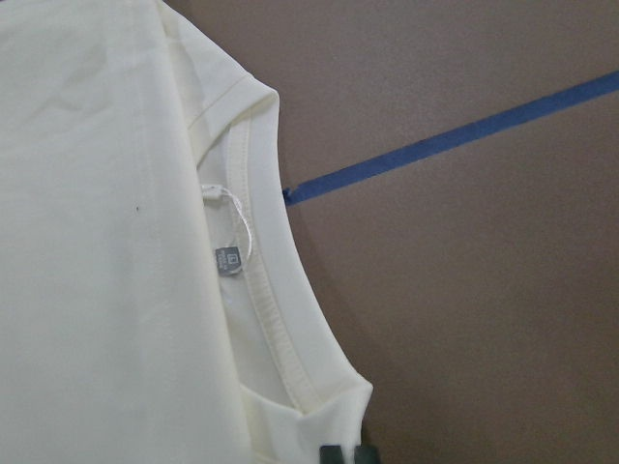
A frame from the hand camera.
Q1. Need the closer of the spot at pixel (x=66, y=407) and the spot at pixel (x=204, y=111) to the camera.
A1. spot at pixel (x=66, y=407)

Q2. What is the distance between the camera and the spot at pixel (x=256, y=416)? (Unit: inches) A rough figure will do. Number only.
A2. 7

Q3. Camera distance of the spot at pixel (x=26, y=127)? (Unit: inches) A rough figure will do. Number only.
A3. 11

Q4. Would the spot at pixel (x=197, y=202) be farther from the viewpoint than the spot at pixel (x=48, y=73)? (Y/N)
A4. N

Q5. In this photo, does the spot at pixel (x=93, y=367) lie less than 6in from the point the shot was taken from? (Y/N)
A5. N

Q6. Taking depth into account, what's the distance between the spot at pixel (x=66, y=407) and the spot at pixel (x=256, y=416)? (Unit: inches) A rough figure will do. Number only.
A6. 4

